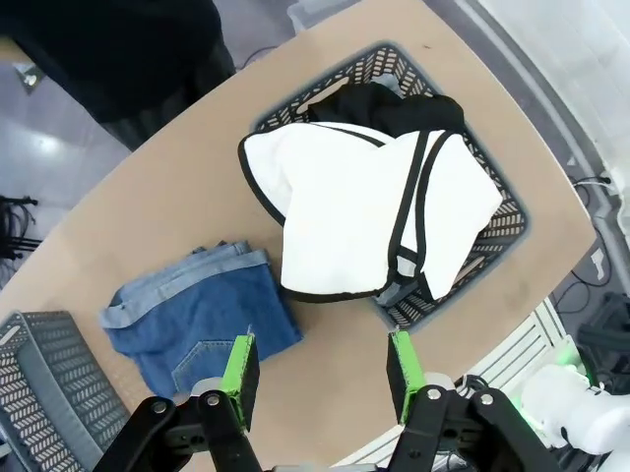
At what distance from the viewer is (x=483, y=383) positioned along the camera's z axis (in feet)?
2.016

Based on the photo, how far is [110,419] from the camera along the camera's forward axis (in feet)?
1.437

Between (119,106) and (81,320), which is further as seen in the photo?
(119,106)

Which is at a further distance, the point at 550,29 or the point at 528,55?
the point at 528,55

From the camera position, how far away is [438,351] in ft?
1.621

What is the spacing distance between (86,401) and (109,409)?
0.168 ft

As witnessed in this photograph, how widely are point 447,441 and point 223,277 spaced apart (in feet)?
1.353

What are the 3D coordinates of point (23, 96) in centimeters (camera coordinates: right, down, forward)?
(-173.9, -84.4, 148.3)

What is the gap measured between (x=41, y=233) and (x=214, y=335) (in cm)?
157.2

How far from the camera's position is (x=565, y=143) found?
4.593ft

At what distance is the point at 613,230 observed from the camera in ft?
4.383

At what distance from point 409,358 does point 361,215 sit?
222mm

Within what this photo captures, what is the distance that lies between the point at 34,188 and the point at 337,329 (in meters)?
1.808

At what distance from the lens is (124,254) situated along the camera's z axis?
0.512 m

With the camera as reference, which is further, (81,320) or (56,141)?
(56,141)

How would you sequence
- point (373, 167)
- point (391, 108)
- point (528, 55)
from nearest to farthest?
point (373, 167) → point (391, 108) → point (528, 55)

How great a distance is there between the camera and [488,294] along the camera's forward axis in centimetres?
49.8

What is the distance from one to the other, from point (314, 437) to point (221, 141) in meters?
0.477

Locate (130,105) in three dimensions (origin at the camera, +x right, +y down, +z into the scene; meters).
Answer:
(-0.361, -0.260, 0.602)

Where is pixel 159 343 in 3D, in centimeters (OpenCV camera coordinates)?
(-21.9, 15.1, 46.0)

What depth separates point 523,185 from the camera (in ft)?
1.666

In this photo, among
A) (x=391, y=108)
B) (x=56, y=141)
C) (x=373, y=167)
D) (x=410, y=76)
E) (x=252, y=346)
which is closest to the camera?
(x=252, y=346)

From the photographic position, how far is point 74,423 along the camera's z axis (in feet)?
1.607
